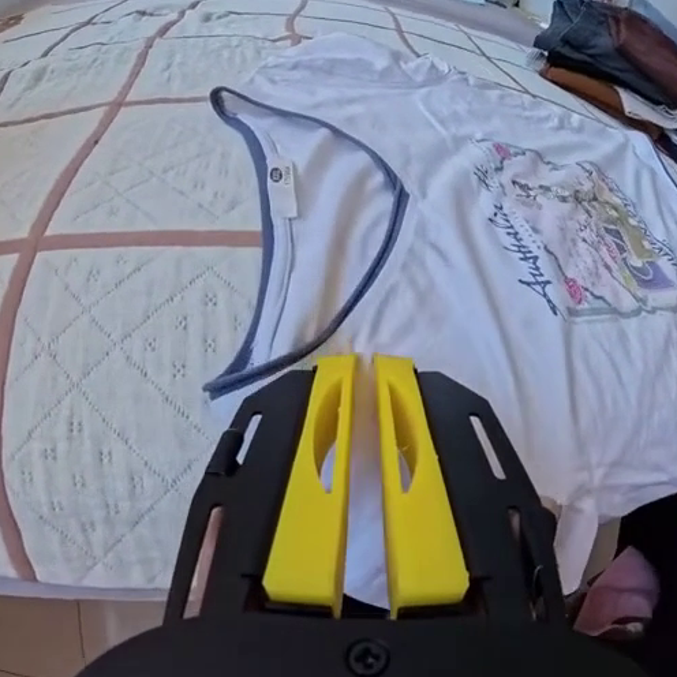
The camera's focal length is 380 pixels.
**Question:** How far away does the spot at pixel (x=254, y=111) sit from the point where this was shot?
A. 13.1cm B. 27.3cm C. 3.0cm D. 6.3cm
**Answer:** B.

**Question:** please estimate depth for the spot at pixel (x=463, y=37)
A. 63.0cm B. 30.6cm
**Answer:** A.

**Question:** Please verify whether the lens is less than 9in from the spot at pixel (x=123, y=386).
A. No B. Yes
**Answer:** B.

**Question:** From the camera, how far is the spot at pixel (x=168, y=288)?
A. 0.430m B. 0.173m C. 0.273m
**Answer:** B.

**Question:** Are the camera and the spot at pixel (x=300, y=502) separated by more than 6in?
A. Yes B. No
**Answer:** B.

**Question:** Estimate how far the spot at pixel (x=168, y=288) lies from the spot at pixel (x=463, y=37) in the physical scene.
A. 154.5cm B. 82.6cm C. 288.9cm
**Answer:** B.

